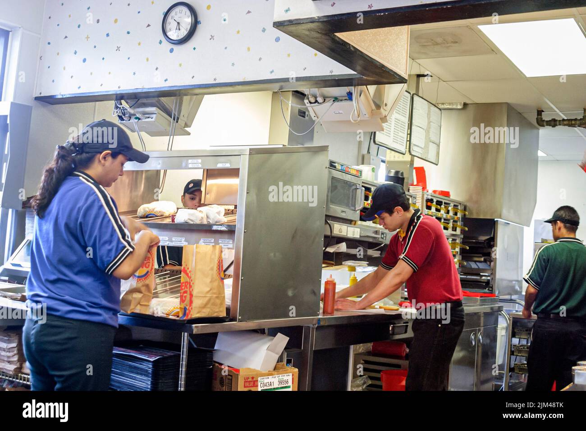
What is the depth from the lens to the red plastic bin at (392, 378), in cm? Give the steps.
Opposite edges: (380, 380), (405, 380)
Physical size across the line of sight ≈ 17.4 cm
Apparent size = 405 − 380 = 25 px
Focal length ≈ 580 px
Depth = focal length × physical size ÷ apparent size = 580 × 17.4 ÷ 25 = 403.7 cm
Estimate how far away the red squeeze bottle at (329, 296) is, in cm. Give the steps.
Opposite edges: (329, 277), (328, 315)
Physical size across the line of sight ≈ 23.1 cm
Apparent size = √((329 − 328)² + (315 − 277)²) = 38 px
Depth = focal length × physical size ÷ apparent size = 580 × 23.1 ÷ 38 = 352.6 cm
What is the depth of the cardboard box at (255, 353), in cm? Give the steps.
Opposite edges: (214, 347), (282, 353)
Physical size across the line of sight ≈ 34.7 cm
Apparent size = √((282 − 214)² + (353 − 347)²) = 68 px
Depth = focal length × physical size ÷ apparent size = 580 × 34.7 ÷ 68 = 296.0 cm
